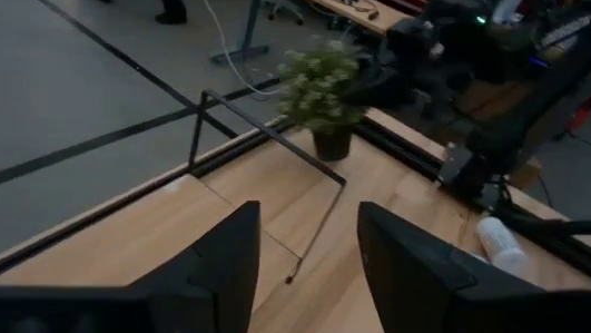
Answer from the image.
Which has more distance from the camera: the surface at (233, 202) or the surface at (334, 166)?
I'd go with the surface at (334, 166).
Is the surface at (10, 206) in excess of 20 inches from the lens?
yes
If I'm looking through this camera, how far away is the surface at (391, 134) (inches)?
Somewhere near 33.6 inches.
What's the distance to the surface at (197, 70) from the camera position (inches)?
Close to 101.6 inches.
which one is more distant the surface at (402, 136) or the surface at (505, 219)
The surface at (402, 136) sits farther back.
